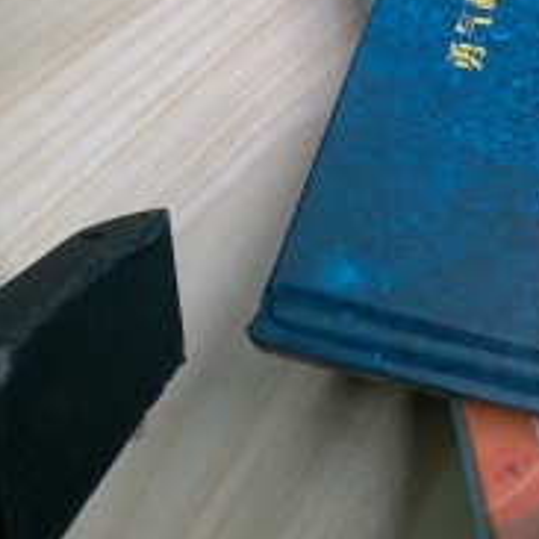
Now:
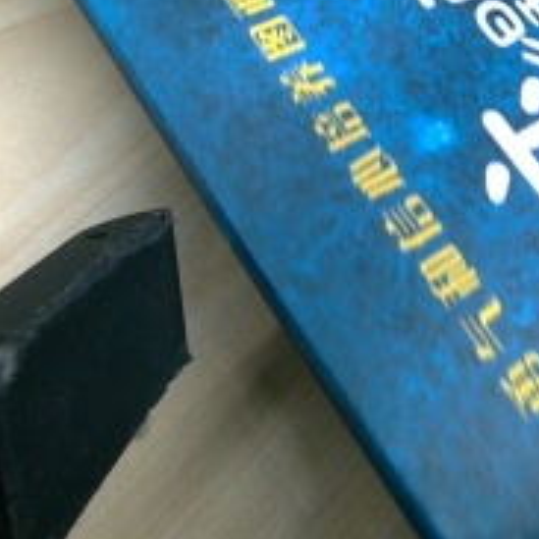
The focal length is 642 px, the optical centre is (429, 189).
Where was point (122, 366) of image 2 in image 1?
on the gripper
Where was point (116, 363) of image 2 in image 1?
on the gripper
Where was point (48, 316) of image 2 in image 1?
on the gripper
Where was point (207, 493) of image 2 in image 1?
out of view
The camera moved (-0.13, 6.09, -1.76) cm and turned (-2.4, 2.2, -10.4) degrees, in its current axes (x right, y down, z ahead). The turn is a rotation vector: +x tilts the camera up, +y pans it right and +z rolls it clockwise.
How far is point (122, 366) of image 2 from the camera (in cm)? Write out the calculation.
Same point in image 1: it moves with the camera, so can't triangulate
Depth by eye: about 7.1 cm
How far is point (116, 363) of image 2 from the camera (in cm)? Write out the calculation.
Same point in image 1: it moves with the camera, so can't triangulate
Depth by eye: about 7.0 cm
